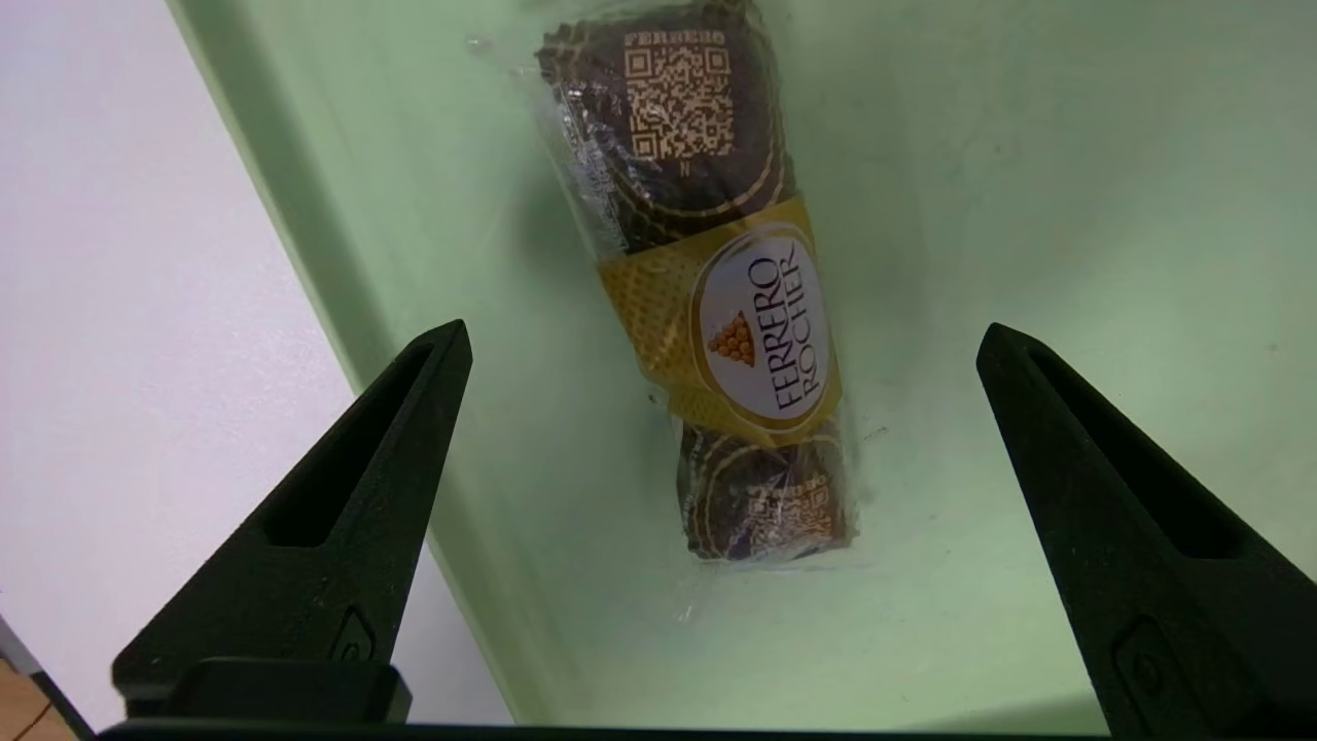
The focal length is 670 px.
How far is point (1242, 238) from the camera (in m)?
0.15
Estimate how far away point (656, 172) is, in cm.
11.4
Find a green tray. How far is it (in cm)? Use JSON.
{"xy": [1054, 150], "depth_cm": 14.3}
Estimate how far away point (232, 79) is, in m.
0.14
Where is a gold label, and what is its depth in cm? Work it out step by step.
Position in the image: (715, 294)
Edge pixels: (700, 233), (772, 446)
Apparent size = sqrt((772 - 700)**2 + (446 - 233)**2) = 225 px
Actual size ~ 4.2 cm
Depth = focal length * actual size / apparent size = 670 * 4.2 / 225 = 12.5 cm
